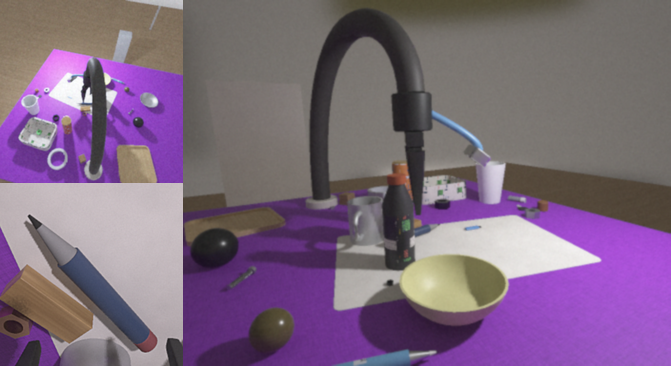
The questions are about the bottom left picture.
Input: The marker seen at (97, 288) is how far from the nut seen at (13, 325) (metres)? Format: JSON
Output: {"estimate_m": 0.091}
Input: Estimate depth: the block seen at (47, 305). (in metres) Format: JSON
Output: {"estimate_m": 0.187}
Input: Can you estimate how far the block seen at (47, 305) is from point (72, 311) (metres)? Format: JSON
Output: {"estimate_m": 0.020}
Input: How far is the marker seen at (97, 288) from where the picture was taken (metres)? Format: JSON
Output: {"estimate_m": 0.175}
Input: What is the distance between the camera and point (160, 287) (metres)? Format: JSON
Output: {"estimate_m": 0.194}
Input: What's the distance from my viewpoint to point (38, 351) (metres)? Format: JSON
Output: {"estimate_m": 0.138}
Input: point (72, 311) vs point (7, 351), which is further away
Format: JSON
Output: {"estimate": "point (7, 351)"}
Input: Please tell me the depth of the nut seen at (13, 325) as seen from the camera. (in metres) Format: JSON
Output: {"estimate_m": 0.221}
